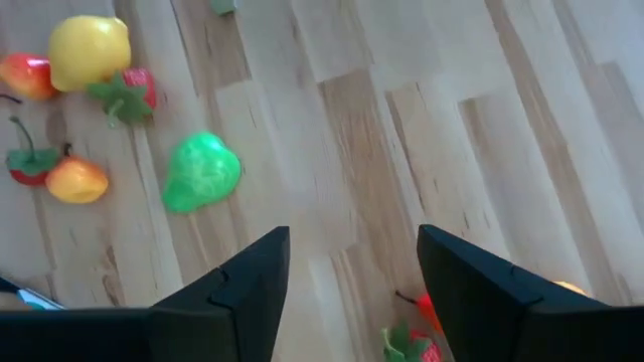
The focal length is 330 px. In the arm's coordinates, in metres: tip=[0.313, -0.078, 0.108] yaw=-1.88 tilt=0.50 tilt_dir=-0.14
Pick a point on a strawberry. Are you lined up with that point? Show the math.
Strawberry: at (126, 95)
Going straight down, the gripper lands at: (359, 229)
Gap right in the picture ≈ -0.152 m
Gap up in the picture ≈ 0.088 m
Picture right, in the arm's axes = (cos(yaw), sin(yaw)) = (cos(-1.88), sin(-1.88)) = (-0.304, -0.953)
Picture up, in the arm's axes = (-sin(yaw), cos(yaw)) = (0.953, -0.304)
Move = gap right · picture right + gap up · picture up = -0.152 · (-0.304, -0.953) + 0.088 · (0.953, -0.304) = (0.130, 0.118) m
Goal = tip + move = (0.313, -0.078) + (0.130, 0.118) = (0.443, 0.040) m
Length of the move = √(0.130² + 0.118²) = 0.176 m
Lined up (within 0.02 m)? 0.176 ≥ 0.02, so no
